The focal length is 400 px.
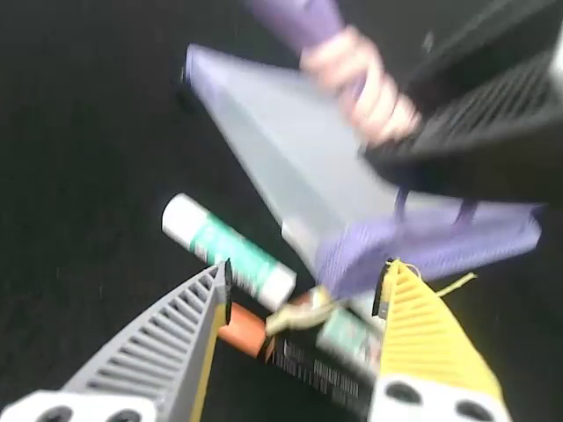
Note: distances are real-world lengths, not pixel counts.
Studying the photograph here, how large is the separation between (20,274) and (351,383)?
178 millimetres

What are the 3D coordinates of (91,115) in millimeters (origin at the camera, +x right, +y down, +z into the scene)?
(-124, -62, 277)

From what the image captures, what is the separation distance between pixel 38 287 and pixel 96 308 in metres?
0.031

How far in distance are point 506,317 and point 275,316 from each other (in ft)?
0.464

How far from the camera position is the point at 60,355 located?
0.188m

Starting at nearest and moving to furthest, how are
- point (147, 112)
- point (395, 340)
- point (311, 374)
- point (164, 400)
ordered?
point (164, 400) → point (395, 340) → point (311, 374) → point (147, 112)

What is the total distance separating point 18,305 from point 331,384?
16.0 cm

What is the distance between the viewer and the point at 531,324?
0.784 ft

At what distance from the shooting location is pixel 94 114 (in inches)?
10.94

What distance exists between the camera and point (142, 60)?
1.045 feet

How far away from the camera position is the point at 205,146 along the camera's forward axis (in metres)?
0.278

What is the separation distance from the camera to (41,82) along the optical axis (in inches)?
11.37

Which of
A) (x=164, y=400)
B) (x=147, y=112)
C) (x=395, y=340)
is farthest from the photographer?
(x=147, y=112)

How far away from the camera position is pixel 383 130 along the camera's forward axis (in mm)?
113

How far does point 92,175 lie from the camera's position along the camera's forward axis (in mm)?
249

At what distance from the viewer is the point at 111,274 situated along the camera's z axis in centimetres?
21.4

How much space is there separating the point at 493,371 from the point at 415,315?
15.4 centimetres

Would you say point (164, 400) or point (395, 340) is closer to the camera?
point (164, 400)

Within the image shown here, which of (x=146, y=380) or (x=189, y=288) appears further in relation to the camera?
(x=189, y=288)

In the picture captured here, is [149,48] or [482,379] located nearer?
[482,379]

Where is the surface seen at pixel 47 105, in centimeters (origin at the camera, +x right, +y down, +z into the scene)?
(-15.4, -6.9, 27.6)

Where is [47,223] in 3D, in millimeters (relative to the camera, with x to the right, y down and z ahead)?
(-126, 10, 225)

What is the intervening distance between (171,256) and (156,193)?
0.147 ft
